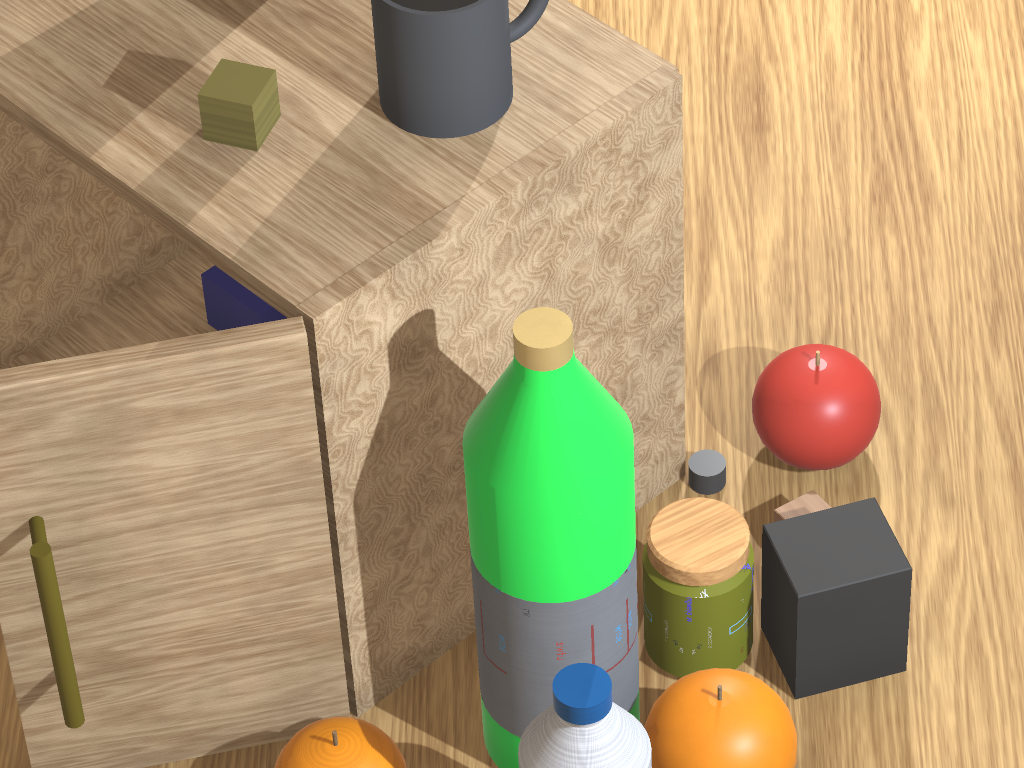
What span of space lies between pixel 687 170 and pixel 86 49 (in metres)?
0.517

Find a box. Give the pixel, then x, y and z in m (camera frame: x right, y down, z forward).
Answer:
(835, 597), at (0.178, 0.117, 1.879)

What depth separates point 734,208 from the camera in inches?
87.80

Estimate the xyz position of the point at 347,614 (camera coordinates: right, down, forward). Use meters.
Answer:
(-0.090, 0.126, 1.874)

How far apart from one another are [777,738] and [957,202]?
1.716 ft

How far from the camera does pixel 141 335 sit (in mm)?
2147

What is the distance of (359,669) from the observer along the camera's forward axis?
191.0 centimetres

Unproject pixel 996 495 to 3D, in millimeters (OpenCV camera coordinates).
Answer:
(288, 66, 2037)

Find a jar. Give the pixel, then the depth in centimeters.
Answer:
(698, 587), 188.8 centimeters

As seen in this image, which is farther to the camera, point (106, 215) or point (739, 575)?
point (106, 215)

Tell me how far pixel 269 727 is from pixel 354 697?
5.1cm

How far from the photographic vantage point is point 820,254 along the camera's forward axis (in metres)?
2.195

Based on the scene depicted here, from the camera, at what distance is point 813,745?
190.6 cm

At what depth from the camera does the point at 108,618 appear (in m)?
1.822

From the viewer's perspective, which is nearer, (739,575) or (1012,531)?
(739,575)

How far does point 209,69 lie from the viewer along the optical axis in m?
1.864

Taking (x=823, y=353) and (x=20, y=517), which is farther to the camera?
(x=823, y=353)

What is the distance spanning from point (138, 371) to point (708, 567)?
1.171 feet

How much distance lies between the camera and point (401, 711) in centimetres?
193.6
